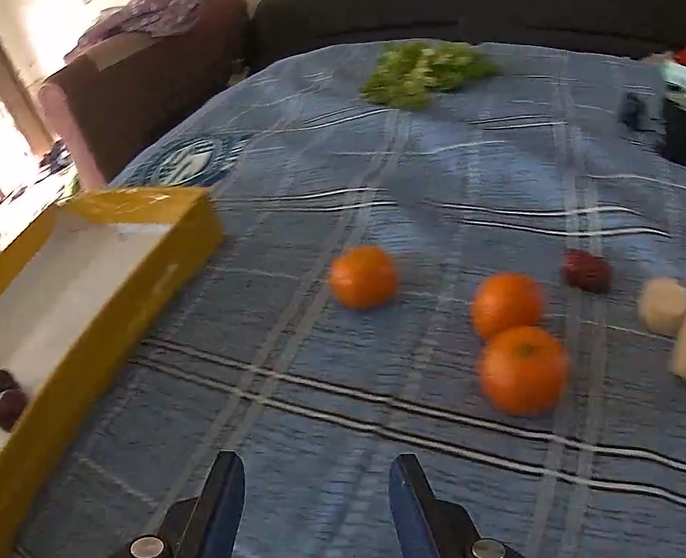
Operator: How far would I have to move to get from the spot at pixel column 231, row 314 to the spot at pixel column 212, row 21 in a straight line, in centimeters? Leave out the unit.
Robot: 166.2
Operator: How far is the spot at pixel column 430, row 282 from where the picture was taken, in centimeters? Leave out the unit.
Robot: 24.2
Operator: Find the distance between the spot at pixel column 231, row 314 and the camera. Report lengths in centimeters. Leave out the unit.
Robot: 26.1
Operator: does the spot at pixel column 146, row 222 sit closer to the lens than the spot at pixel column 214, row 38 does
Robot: yes
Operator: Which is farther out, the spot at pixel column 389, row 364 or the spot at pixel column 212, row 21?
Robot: spot at pixel column 212, row 21
